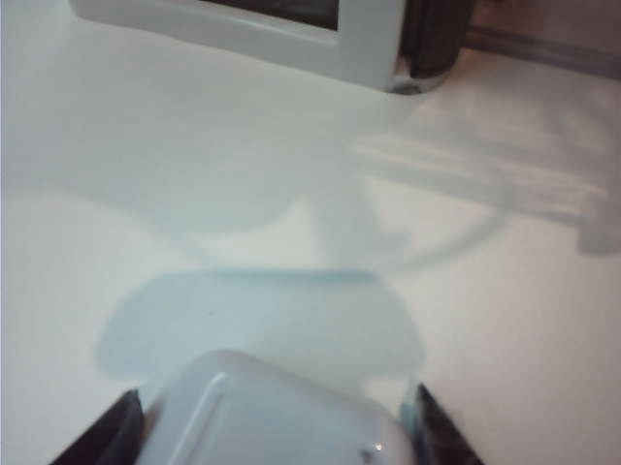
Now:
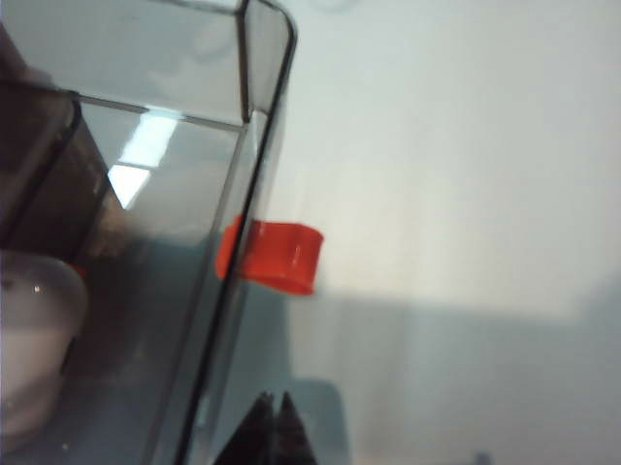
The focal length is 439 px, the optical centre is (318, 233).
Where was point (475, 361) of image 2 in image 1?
out of view
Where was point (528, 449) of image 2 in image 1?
out of view
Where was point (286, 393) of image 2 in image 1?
on the gripper
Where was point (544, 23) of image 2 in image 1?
out of view
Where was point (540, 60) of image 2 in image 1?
out of view
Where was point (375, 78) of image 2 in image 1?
out of view
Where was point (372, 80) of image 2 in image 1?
out of view
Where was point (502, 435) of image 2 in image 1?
out of view
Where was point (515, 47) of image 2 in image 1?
out of view
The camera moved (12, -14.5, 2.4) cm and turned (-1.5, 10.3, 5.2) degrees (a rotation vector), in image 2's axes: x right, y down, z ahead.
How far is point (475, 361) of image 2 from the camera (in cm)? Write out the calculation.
Same point in image 1: out of view, so can't triangulate
Depth: about 17.5 cm
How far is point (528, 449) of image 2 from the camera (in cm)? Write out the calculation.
Same point in image 1: out of view, so can't triangulate
Depth: about 16.2 cm
